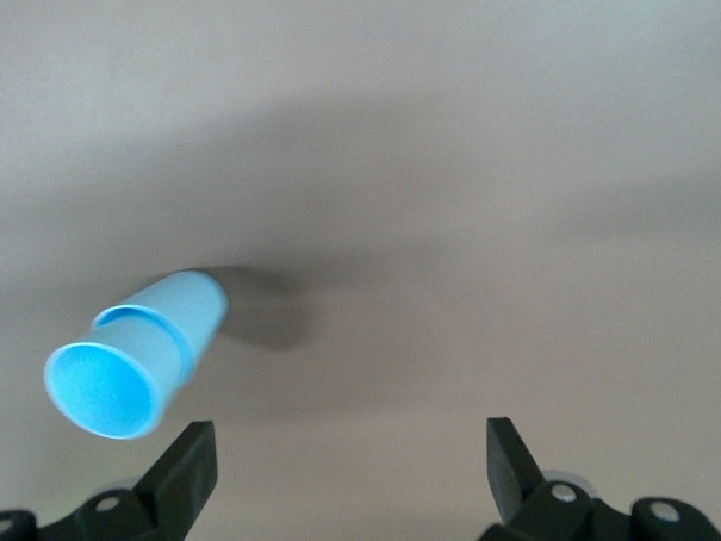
Fingertips to the sky-blue cup at [112, 380]: how far?
(1) 68.4 cm
(2) 37.8 cm
(3) 11.6 cm
(4) 20.9 cm
(4)
